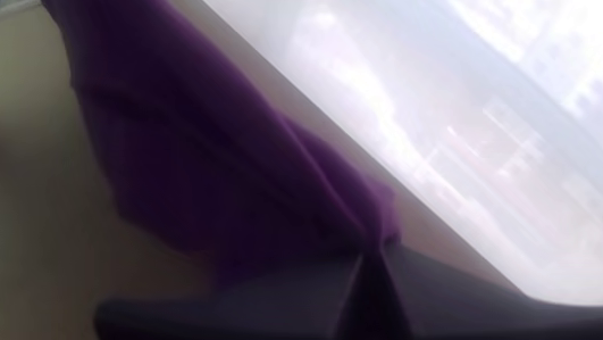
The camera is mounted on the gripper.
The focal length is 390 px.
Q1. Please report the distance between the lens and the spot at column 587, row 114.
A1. 22.7 inches.

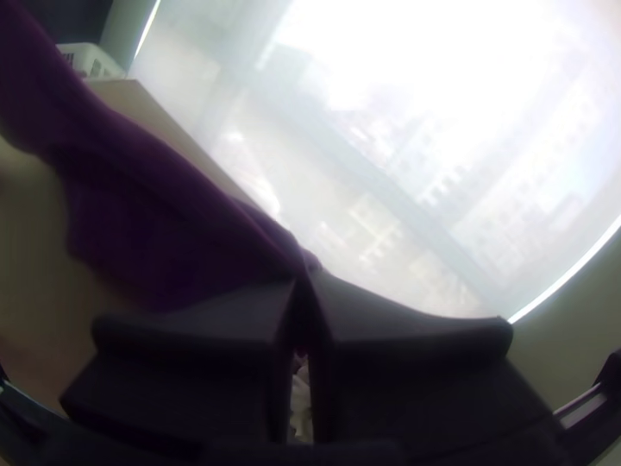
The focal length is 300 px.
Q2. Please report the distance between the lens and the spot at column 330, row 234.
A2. 38.4 inches.

